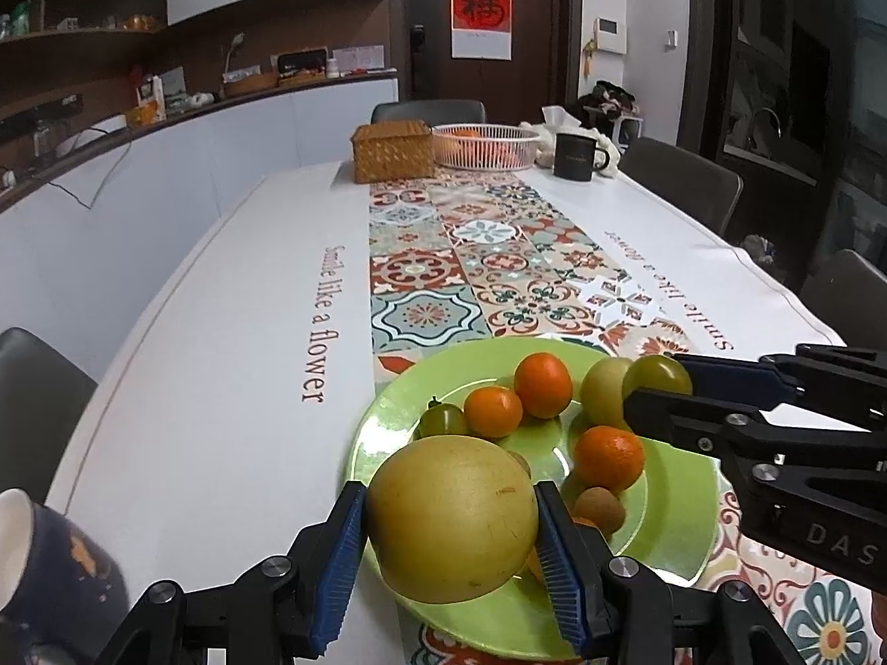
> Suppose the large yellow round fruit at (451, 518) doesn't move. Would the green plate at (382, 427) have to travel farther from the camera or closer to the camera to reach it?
Closer.
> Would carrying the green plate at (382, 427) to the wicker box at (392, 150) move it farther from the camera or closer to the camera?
Farther.
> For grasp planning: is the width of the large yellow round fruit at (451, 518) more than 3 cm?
Yes.
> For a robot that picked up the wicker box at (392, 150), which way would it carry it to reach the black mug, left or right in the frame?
Right.
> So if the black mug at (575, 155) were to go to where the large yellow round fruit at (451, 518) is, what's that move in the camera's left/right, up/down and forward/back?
25.7 cm left, 50.3 cm down, 60.1 cm back.
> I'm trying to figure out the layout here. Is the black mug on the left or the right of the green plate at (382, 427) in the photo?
Right.
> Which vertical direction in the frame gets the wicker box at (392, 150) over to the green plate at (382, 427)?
Down.
